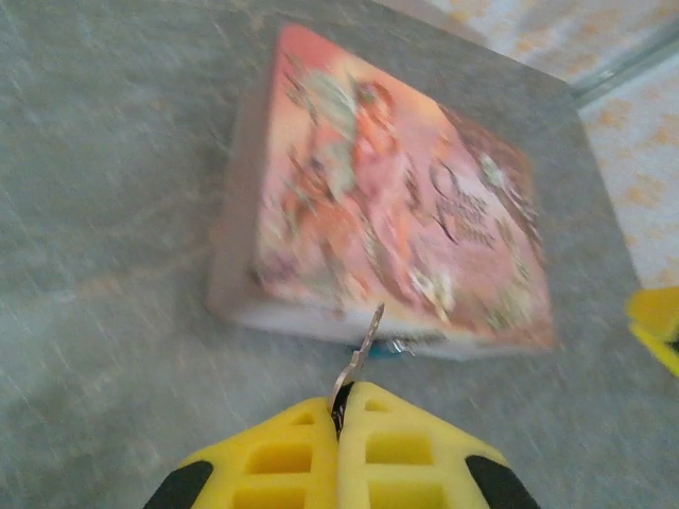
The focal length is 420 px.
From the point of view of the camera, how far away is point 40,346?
212 millimetres

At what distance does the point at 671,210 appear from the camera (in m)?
0.640

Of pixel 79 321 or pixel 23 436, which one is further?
pixel 79 321

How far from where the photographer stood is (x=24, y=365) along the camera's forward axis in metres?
0.206

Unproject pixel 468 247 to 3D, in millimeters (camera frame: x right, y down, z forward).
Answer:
(93, -6, 289)

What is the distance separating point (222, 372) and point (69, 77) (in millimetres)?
208

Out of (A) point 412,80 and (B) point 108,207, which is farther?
(A) point 412,80

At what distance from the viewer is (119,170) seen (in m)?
0.259

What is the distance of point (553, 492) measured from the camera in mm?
388

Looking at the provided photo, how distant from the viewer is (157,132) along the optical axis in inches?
11.03

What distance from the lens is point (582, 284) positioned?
21.00 inches

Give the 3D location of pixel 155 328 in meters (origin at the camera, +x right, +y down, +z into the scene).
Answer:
(-0.105, 0.043, 0.244)

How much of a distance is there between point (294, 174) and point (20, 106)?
0.167 metres

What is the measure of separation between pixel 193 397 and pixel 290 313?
0.270ft

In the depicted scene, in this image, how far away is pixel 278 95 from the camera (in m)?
0.233

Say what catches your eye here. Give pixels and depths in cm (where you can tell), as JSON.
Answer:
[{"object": "teal padlock", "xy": [395, 347], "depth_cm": 27.7}, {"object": "pink illustrated tin", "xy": [394, 232], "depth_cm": 25.3}, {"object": "key", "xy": [363, 345]}]

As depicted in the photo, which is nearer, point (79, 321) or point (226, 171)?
point (79, 321)
